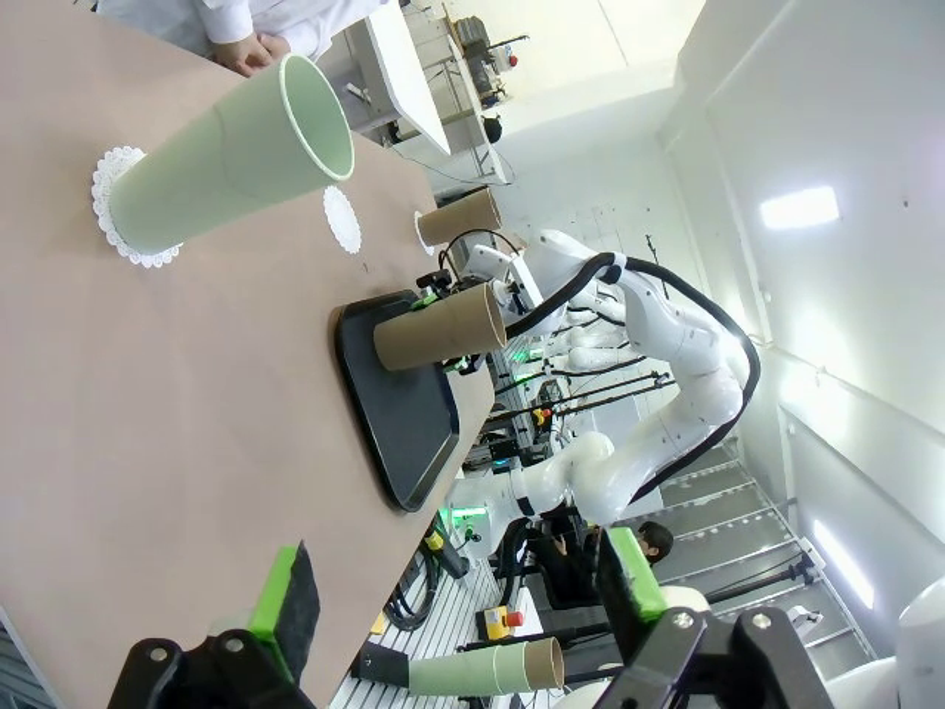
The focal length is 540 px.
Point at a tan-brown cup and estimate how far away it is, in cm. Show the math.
Pixel: (458, 325)
Edges: (378, 353), (499, 313)
Size in the image = sqrt((499 - 378)**2 + (353 - 313)**2) = 127 px
Physical size ~ 16.6 cm
Distance = focal length * physical size / size in the image = 540 * 16.6 / 127 = 70.6 cm
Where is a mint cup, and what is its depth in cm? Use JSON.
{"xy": [270, 144], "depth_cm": 25.8}
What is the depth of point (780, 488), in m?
4.089
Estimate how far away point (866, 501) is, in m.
2.797
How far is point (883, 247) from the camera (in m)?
2.070
